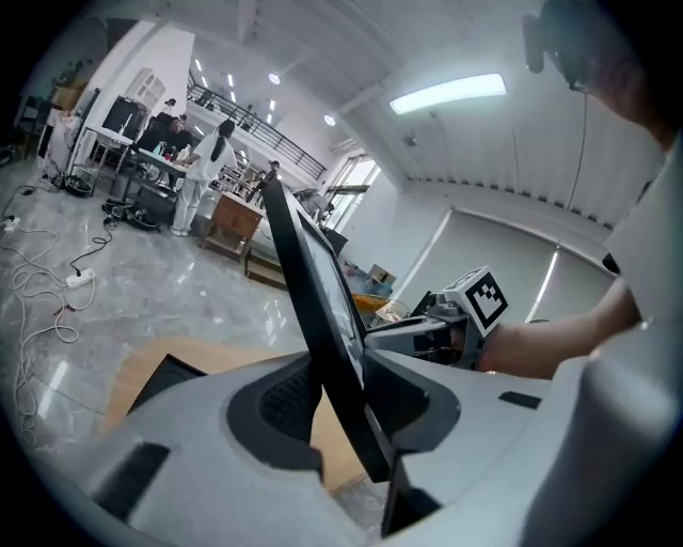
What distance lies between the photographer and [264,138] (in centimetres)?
528.1

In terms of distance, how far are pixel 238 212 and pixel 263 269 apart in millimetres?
829

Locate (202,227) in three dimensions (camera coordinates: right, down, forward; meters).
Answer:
(-2.004, -0.645, 1.858)

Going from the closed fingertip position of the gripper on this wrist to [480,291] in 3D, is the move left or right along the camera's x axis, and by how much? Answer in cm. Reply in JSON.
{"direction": "right", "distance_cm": 15.5}

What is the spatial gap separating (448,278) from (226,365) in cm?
263.0

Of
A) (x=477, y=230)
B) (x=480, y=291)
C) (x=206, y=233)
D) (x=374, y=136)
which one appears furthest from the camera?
(x=374, y=136)

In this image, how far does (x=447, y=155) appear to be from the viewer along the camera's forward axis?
5.756 ft

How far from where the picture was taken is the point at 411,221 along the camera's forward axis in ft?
9.103

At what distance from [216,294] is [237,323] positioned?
378 millimetres

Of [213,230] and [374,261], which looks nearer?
[213,230]

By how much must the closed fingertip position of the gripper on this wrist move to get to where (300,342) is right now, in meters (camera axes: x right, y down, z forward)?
(-0.393, 0.622, 1.326)

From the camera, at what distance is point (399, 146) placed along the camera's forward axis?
2.229m

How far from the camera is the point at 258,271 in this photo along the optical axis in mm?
1994

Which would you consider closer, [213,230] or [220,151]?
[220,151]

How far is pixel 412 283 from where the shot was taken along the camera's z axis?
8.353ft

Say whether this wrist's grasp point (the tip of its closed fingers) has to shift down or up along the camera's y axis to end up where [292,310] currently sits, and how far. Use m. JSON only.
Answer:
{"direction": "down", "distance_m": 0.419}

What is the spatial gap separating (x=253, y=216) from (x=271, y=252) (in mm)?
797

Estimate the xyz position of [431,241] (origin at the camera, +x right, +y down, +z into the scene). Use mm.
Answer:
(1521, -497, 2465)

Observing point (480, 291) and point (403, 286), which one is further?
point (403, 286)

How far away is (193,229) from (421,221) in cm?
365.5

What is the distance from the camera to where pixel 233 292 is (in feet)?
4.759

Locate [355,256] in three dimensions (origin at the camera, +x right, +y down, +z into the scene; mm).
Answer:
(335, -327, 3549)

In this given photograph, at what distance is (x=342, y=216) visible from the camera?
5.121 m

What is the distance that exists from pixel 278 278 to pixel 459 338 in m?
2.266

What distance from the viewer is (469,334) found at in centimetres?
14.2

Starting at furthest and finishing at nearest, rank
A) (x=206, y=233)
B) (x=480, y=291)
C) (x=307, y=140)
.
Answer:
(x=307, y=140), (x=206, y=233), (x=480, y=291)

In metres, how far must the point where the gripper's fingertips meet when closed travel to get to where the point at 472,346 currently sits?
0.142
